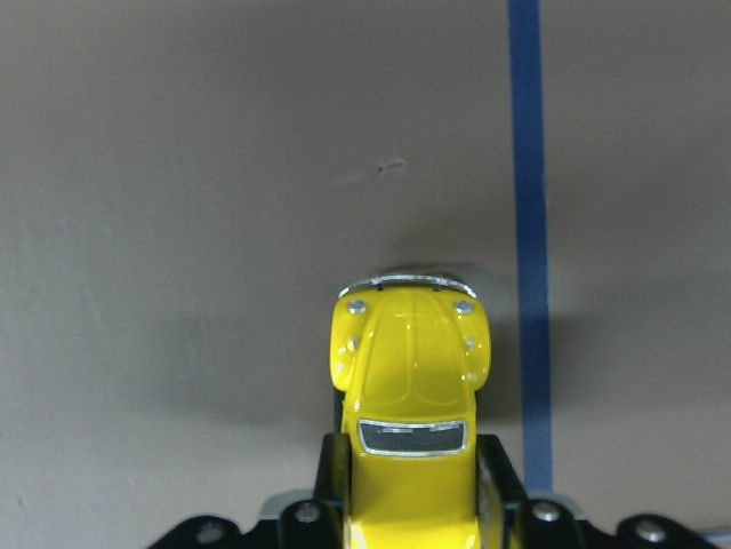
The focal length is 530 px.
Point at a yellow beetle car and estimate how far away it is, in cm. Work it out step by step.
Position in the image: (409, 342)
Endpoints: (342, 411), (475, 411)
Apparent size = 475 - 342 = 133 px
True size ≈ 3.6 cm
Distance from the camera = focal length * true size / apparent size = 530 * 3.6 / 133 = 14.3 cm
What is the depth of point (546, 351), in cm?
18.2
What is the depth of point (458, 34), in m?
0.17
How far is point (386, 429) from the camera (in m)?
0.14
